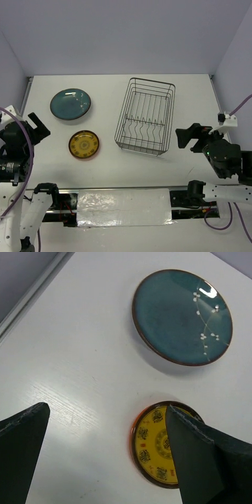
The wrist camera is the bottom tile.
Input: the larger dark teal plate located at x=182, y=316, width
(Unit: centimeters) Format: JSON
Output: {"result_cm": 21.0}
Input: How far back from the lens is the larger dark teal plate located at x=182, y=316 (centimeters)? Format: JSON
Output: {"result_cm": 44.2}
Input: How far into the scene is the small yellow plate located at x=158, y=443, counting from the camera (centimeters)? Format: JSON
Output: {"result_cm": 39.1}
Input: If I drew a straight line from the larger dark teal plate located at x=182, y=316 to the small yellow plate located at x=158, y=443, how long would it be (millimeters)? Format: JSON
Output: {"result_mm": 260}
